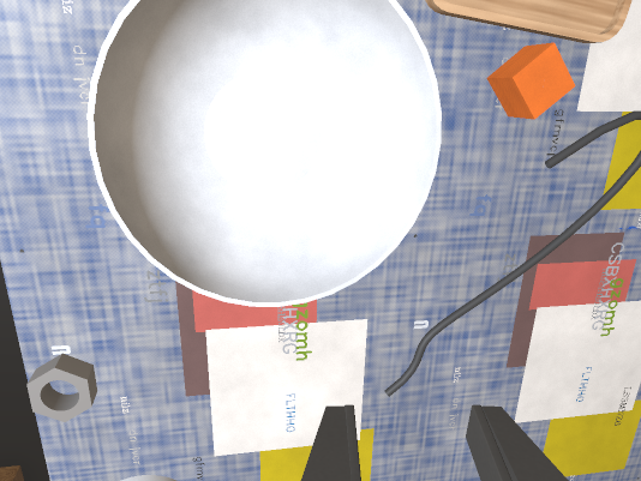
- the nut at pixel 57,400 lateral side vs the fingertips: Left
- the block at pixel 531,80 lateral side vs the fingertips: Right
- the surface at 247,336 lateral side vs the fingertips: Left
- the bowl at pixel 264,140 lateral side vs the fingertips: Left
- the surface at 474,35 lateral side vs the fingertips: Right
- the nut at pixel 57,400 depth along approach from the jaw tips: 19.1 centimeters
